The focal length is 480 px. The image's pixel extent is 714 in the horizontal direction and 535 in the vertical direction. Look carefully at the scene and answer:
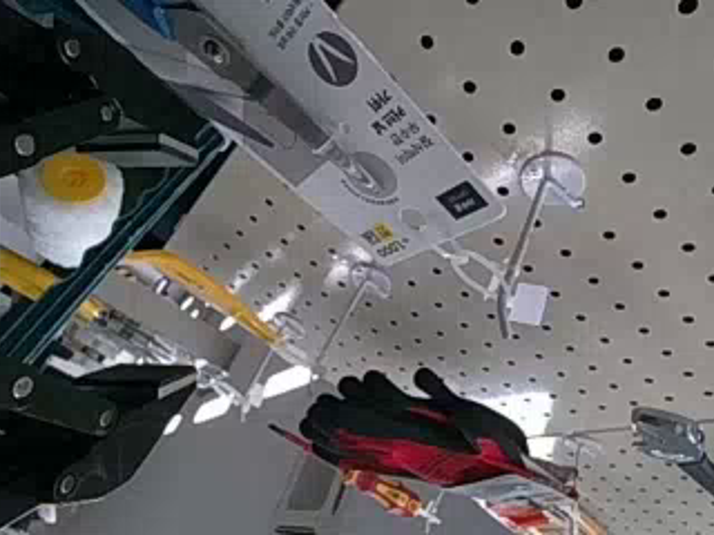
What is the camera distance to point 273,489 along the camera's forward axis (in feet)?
11.488

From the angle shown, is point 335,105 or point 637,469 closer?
point 335,105

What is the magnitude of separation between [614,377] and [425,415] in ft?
0.535

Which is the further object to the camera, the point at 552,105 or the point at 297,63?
the point at 552,105

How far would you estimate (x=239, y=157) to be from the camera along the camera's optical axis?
1.089 feet

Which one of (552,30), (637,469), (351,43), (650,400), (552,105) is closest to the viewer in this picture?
(351,43)

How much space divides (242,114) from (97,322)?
0.285 m

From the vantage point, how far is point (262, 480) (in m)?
3.554

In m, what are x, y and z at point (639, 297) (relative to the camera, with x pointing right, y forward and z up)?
(0.177, 0.286, -0.019)

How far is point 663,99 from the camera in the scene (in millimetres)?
196

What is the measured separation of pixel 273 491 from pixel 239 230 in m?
3.531

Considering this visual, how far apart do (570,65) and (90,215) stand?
0.235 m

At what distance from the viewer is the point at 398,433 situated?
12.25 inches

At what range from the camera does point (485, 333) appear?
1.239 ft

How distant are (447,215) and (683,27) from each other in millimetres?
119

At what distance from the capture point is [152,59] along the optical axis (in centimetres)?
17.6

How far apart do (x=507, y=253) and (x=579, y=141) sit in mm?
93

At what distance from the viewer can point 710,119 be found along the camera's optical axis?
0.635 feet

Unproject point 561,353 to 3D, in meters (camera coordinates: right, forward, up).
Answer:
(0.158, 0.360, -0.067)

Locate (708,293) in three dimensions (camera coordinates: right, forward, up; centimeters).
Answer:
(20.6, 26.3, -1.5)

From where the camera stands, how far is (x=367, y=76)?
0.485ft

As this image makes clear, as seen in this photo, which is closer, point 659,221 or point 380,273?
point 659,221

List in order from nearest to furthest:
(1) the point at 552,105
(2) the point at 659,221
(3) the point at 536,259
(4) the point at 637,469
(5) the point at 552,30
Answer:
(5) the point at 552,30 < (1) the point at 552,105 < (2) the point at 659,221 < (3) the point at 536,259 < (4) the point at 637,469
